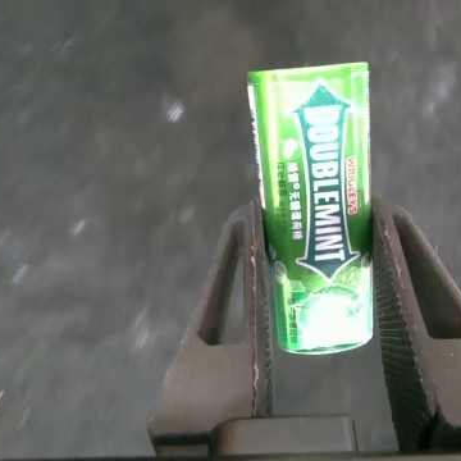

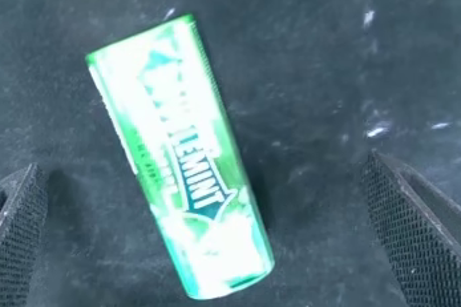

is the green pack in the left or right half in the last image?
left

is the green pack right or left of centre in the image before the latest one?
right

